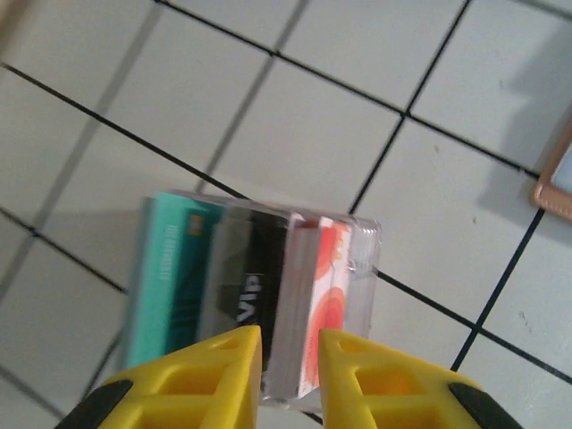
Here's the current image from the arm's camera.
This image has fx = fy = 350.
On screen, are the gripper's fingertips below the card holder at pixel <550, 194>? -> yes
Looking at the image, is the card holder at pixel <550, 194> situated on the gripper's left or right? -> right
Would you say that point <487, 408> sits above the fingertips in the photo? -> no
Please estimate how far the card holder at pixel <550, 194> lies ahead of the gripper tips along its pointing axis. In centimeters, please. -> approximately 12.4 centimetres
